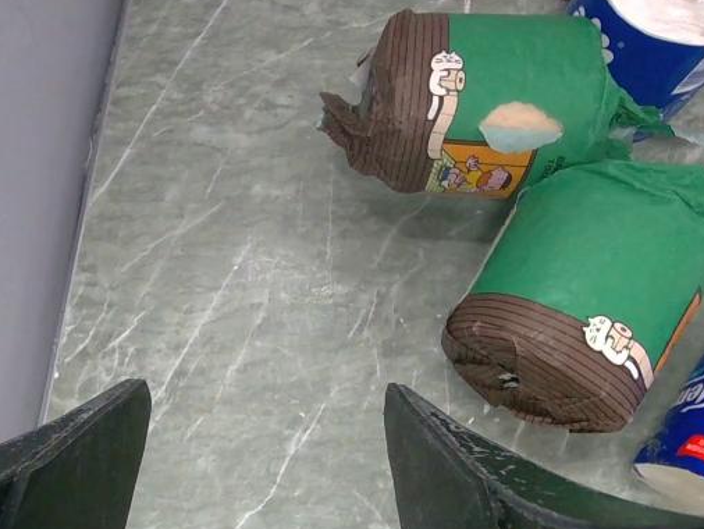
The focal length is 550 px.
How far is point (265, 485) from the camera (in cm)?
37.6
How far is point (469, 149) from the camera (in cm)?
32.4
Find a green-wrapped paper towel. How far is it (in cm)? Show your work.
Pixel: (604, 259)
Opposite edges: (515, 412), (659, 164)
Apparent size = sqrt((659 - 515)^2 + (412 - 164)^2) = 287 px
Physical size ≈ 15.9 cm
Depth = focal length * physical size / apparent size = 550 * 15.9 / 287 = 30.5 cm
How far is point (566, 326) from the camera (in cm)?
27.7
